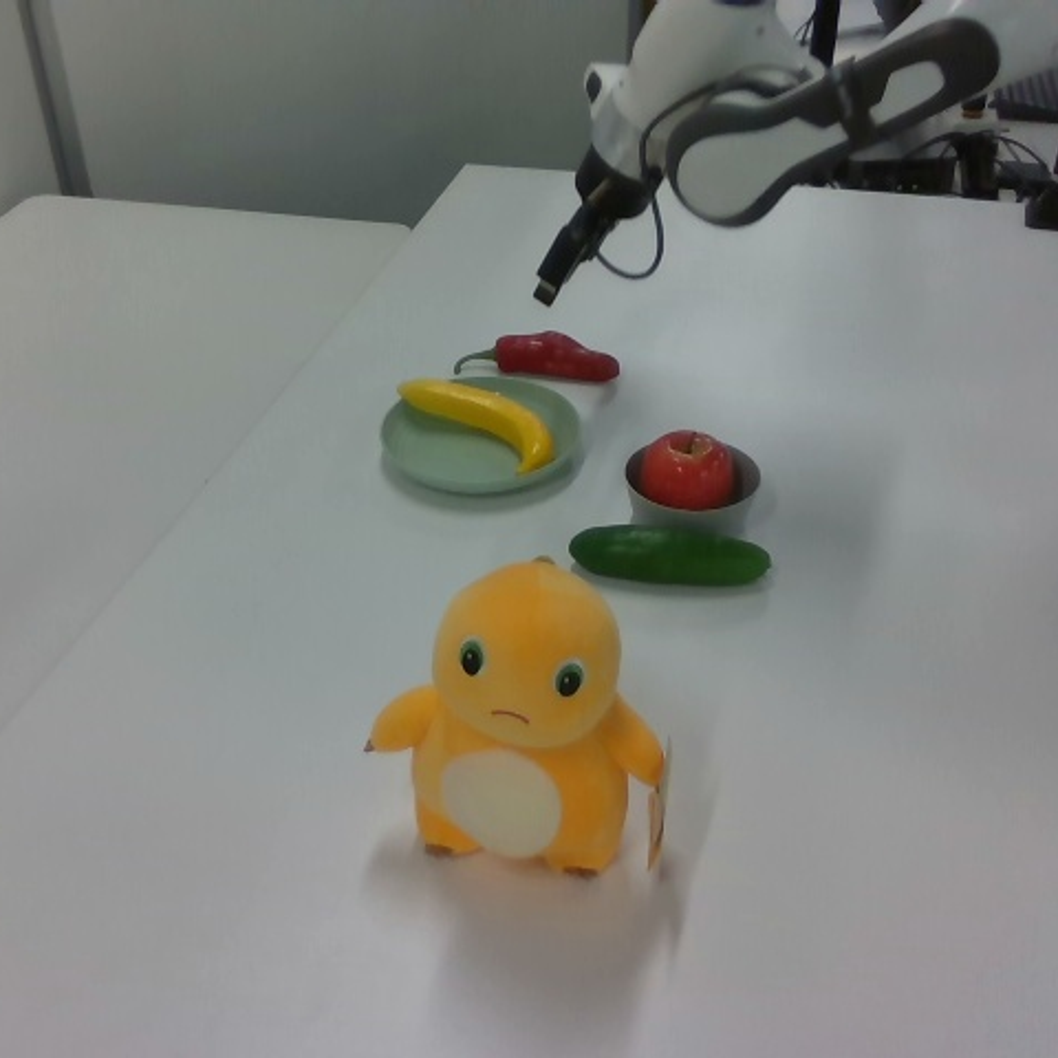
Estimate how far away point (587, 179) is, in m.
1.23
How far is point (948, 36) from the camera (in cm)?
92.9
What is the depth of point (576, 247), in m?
1.24
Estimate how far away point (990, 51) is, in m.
0.93
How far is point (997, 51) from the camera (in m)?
0.93
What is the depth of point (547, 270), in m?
1.27
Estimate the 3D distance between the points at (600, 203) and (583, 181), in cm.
2.7
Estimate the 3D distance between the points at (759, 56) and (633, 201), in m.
0.18
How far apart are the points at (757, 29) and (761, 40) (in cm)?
1.0
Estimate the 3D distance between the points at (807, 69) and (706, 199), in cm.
14.7
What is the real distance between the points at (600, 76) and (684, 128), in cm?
18.0
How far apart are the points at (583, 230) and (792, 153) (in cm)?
26.0
